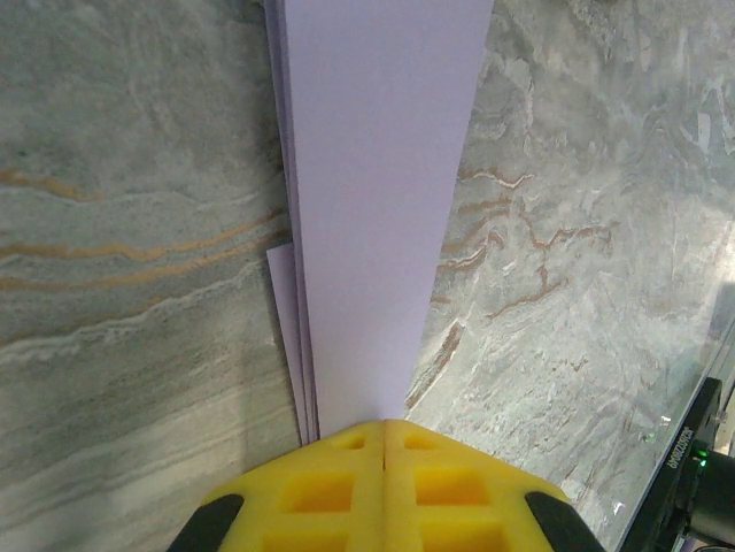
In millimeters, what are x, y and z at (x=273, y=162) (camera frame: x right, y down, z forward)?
(-15, -18, 69)

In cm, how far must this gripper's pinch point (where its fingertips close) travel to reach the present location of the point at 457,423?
3.2

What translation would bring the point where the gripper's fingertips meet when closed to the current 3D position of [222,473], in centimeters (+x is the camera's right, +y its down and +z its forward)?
(-2.5, -0.4, -2.1)

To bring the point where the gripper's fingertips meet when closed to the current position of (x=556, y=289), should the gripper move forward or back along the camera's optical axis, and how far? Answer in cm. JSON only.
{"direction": "forward", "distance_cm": 5.3}

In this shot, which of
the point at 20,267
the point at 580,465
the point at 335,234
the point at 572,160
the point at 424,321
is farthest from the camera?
the point at 580,465

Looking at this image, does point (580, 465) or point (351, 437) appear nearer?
point (351, 437)

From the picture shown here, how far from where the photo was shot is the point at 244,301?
0.07 m

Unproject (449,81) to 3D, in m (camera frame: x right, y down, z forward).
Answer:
(0.015, -0.039, 0.090)

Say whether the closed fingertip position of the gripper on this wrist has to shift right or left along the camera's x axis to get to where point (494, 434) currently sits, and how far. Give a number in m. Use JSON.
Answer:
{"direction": "right", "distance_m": 0.034}

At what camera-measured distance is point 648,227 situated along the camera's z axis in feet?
0.67

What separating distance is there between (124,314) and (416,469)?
4.8 centimetres

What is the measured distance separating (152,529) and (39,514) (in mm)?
15

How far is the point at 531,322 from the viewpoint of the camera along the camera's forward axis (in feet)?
0.45

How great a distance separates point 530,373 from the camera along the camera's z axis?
0.14 m

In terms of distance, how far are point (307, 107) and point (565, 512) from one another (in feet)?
0.22

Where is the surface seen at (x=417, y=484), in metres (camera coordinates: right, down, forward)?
(0.007, 0.033, 0.070)

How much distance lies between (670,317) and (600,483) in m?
0.11

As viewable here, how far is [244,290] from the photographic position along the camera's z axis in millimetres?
69

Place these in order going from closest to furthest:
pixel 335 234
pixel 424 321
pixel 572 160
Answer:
1. pixel 335 234
2. pixel 424 321
3. pixel 572 160

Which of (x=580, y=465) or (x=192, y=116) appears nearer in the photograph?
(x=192, y=116)

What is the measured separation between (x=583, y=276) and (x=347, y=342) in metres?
0.11

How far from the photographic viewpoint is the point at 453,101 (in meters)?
0.09

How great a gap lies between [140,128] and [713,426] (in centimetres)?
47.7

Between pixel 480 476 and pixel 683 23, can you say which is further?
pixel 683 23

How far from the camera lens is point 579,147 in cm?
14.2

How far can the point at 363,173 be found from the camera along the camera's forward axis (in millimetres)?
78

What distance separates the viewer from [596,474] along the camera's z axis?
20.7 centimetres
